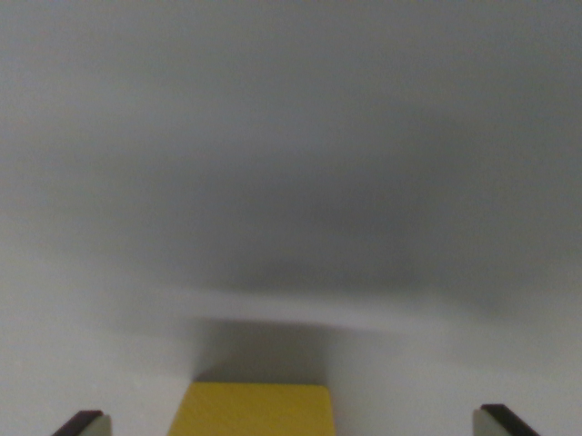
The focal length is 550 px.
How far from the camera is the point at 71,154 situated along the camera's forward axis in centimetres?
16.9

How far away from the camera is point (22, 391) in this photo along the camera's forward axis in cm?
17.6

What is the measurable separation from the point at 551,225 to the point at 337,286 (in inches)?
2.69

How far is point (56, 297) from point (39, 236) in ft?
0.064

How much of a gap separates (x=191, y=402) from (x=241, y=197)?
6.2cm

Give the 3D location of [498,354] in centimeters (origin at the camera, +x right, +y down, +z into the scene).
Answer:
(6.4, 4.1, 17.6)

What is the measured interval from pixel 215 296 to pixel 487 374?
0.089 m

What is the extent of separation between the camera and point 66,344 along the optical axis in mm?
174

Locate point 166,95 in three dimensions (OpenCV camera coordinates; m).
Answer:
(-0.038, -0.039, 0.167)

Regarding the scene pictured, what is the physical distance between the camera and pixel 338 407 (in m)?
0.177

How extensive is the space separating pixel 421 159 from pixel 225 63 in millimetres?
66

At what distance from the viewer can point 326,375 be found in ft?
0.579

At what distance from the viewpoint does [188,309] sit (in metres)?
0.174

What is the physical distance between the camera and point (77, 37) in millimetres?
165

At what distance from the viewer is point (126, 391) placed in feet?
0.578

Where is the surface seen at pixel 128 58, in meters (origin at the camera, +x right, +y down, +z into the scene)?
(-0.049, -0.049, 0.166)

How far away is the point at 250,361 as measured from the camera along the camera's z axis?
0.176m

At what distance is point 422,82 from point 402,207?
0.038m
